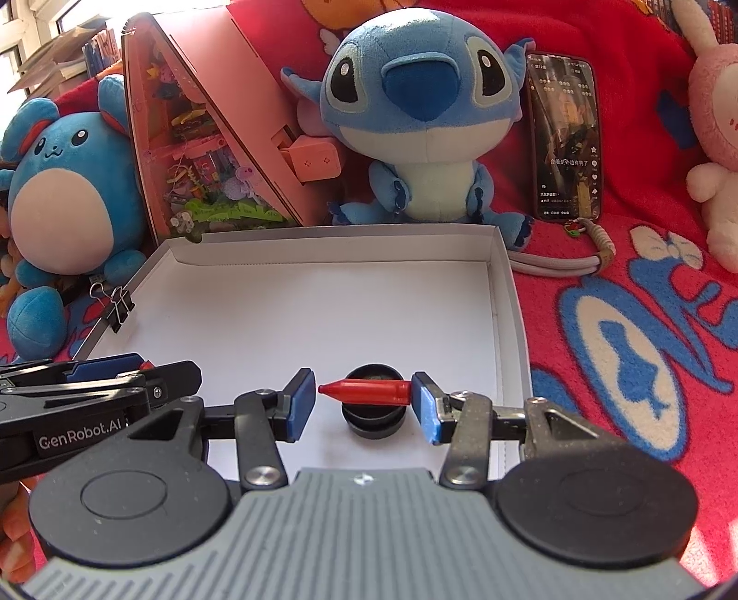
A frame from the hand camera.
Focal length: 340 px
Please report the distance between the lens and the spot at [379, 383].
=> 16.2 centimetres
Please report the distance between the lens and the spot at [132, 46].
=> 16.2 centimetres
Please report the distance between the lens and the spot at [291, 323].
=> 23.4 centimetres
